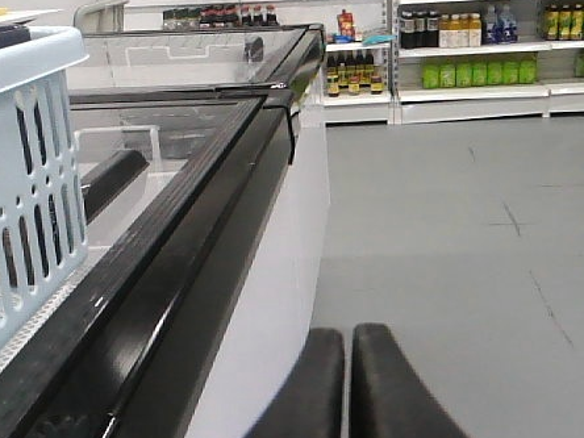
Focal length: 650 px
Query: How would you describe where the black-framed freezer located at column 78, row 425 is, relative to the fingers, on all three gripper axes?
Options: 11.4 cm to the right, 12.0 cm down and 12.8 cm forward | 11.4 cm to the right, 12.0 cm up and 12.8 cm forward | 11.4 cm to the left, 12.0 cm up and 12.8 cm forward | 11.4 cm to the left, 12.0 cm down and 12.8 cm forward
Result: 11.4 cm to the left, 12.0 cm down and 12.8 cm forward
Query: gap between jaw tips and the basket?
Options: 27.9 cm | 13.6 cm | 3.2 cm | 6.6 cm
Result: 27.9 cm
